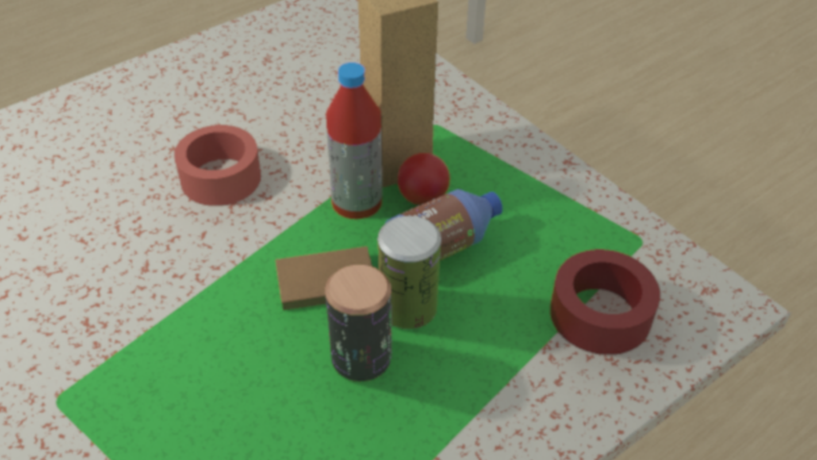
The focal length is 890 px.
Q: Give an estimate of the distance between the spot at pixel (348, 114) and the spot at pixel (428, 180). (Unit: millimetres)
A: 141
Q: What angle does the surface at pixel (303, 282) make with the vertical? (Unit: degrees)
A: 90
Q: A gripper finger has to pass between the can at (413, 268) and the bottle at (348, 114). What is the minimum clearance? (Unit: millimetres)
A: 124
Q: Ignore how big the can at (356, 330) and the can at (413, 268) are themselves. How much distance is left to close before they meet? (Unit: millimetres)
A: 22
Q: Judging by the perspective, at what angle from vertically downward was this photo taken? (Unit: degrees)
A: 44
